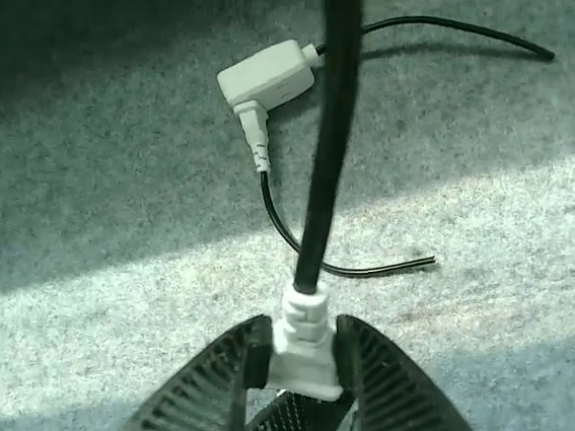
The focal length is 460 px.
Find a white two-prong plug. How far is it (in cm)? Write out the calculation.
Pixel: (300, 357)
Opposite edges: (272, 334), (333, 342)
Size in the image = √((333 - 272)² + (342 - 334)²) = 62 px
True size ≈ 1.5 cm
Distance from the camera = focal length × true size / size in the image = 460 × 1.5 / 62 = 11.1 cm
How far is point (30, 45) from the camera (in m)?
0.313
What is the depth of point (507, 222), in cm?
23.8
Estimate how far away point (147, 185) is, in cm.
28.4
